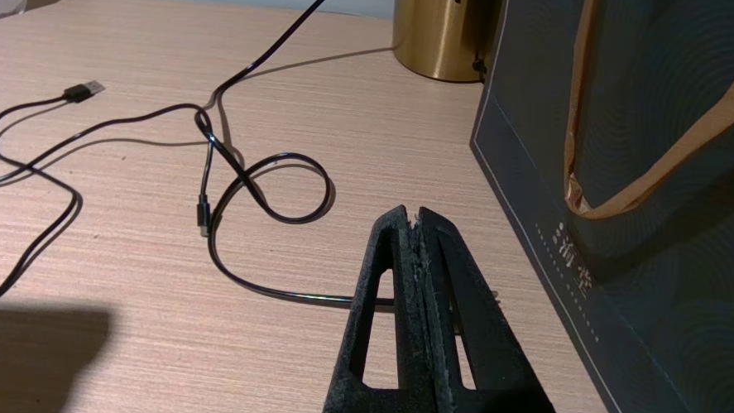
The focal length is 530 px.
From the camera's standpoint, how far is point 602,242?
11.47 inches

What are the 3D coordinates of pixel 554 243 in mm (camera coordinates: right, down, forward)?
(121, 24, 342)

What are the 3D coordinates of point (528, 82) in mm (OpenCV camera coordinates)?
(104, -79, 348)

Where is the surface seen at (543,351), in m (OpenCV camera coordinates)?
(0.109, 0.089, 0.323)

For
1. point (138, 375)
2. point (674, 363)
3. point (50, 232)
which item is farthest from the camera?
point (50, 232)

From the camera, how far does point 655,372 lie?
0.259 meters

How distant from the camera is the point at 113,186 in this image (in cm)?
40.2

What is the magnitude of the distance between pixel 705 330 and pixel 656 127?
0.091 m

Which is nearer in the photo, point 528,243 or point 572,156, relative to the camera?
point 572,156

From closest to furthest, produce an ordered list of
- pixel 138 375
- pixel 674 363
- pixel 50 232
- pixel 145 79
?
pixel 674 363
pixel 138 375
pixel 50 232
pixel 145 79

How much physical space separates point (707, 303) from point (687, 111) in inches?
3.19

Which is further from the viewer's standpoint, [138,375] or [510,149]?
[510,149]

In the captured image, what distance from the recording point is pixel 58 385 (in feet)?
0.937

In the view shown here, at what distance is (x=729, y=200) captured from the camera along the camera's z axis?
20.6cm

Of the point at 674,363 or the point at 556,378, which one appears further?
the point at 556,378

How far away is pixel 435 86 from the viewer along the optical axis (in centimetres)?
52.2

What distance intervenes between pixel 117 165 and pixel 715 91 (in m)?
0.393

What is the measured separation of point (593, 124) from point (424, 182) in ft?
0.551

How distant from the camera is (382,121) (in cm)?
47.9

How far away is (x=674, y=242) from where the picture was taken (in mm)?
237

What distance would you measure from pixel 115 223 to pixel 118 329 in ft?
0.302

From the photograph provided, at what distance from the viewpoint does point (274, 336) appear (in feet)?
1.035
